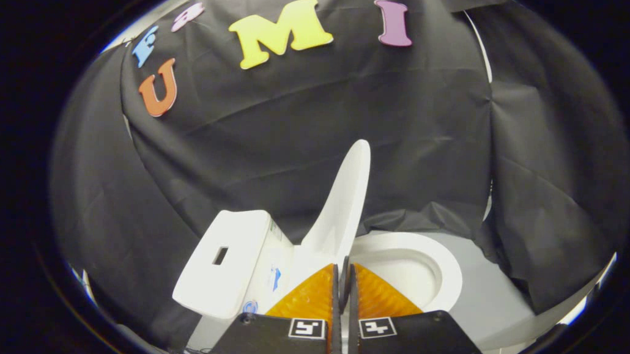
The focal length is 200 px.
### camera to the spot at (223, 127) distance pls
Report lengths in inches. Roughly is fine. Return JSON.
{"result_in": 35}

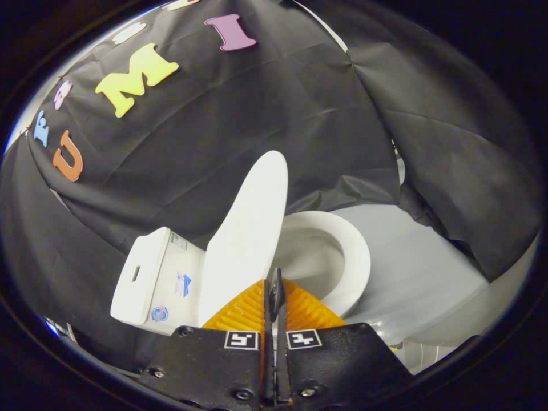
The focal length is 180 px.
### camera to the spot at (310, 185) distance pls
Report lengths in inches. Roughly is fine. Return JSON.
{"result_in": 41}

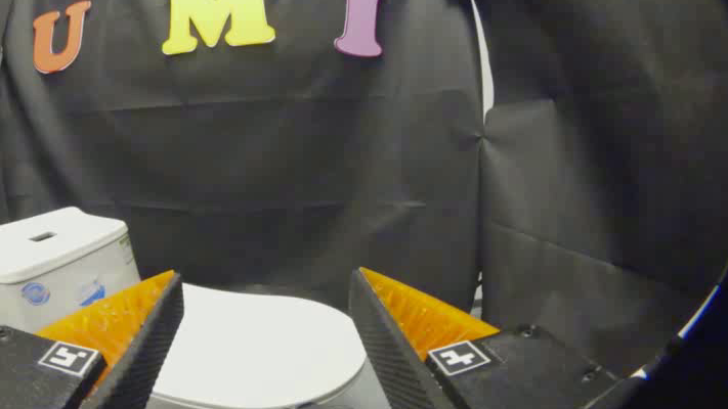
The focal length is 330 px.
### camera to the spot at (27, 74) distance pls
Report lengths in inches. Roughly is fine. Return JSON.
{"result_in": 28}

